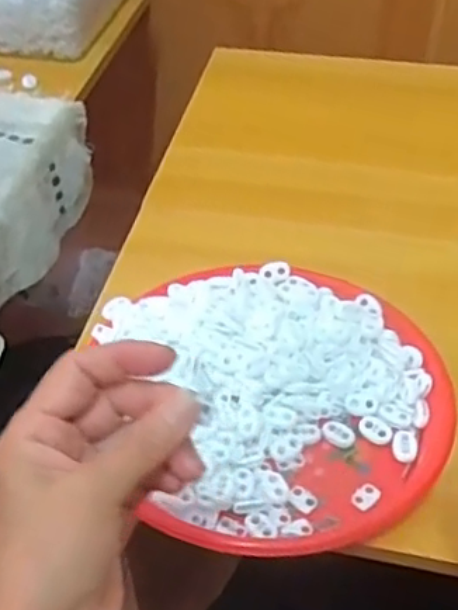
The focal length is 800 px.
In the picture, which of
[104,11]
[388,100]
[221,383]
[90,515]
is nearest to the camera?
[90,515]

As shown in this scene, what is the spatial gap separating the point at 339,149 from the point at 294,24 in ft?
1.211

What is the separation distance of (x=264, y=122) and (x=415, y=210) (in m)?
0.156

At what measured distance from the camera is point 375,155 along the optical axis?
73.7 cm

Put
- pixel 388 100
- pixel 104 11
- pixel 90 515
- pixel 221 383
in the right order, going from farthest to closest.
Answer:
pixel 104 11 → pixel 388 100 → pixel 221 383 → pixel 90 515

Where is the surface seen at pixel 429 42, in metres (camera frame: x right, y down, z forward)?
(0.242, -0.315, 1.039)

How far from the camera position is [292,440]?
510 mm

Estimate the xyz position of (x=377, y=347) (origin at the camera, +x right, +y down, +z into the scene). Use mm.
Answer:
(100, 30, 550)

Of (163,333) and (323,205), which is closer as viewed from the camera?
(163,333)

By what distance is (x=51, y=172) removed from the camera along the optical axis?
0.777 meters

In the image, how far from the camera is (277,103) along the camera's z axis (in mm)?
755

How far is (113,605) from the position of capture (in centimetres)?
30.0

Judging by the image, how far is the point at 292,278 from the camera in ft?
1.939

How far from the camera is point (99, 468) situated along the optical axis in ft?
0.974

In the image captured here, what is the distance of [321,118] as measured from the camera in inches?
29.63

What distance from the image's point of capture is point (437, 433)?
20.01 inches

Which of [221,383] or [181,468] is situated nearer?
[181,468]

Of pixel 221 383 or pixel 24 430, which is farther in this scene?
pixel 221 383

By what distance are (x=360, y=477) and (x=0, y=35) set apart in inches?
25.14

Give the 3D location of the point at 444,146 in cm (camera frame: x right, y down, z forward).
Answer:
(18.5, -13.4, 72.8)

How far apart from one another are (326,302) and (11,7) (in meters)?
0.497

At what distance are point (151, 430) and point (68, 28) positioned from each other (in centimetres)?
64.8

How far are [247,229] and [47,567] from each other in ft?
1.492
